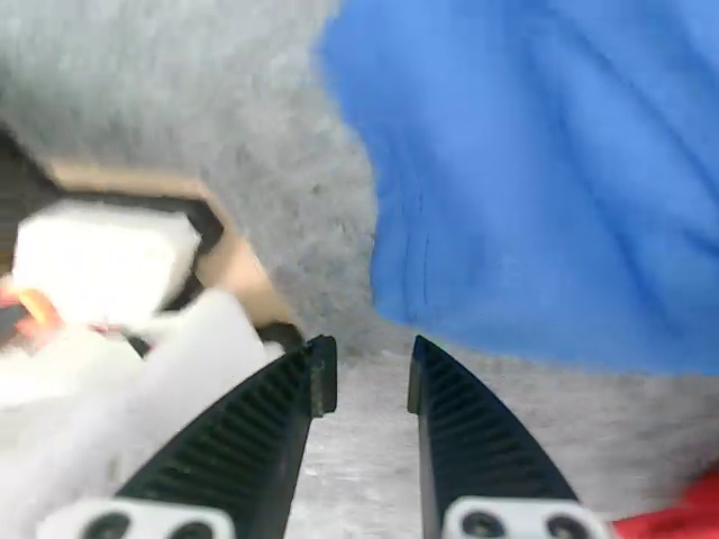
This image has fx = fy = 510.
Operator: Is the spot at pixel <328, 219> at a shallower depth than the spot at pixel <603, 23>?
Robot: No
Operator: Is the spot at pixel <661, 466> more remote from the camera than the spot at pixel <574, 38>?
Robot: Yes
Operator: Guess how far the spot at pixel <658, 224> is from the lens.
Robot: 0.127 metres
